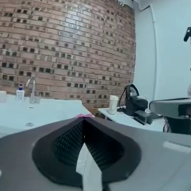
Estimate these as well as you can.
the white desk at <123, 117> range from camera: 0.93 m
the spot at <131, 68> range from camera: 1.36 m
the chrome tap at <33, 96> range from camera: 0.72 m
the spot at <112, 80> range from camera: 1.21 m
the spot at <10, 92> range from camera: 0.66 m
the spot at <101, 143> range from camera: 0.09 m
